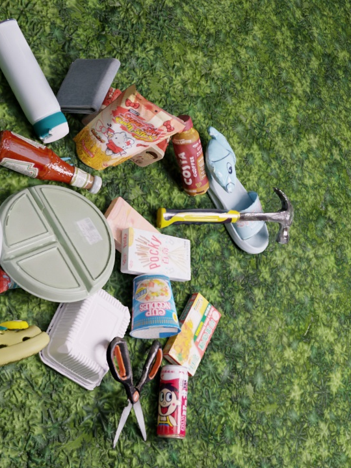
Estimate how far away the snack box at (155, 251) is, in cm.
117.4
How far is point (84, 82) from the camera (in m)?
1.14
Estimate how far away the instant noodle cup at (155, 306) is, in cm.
114.0
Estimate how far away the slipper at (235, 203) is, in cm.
136.2
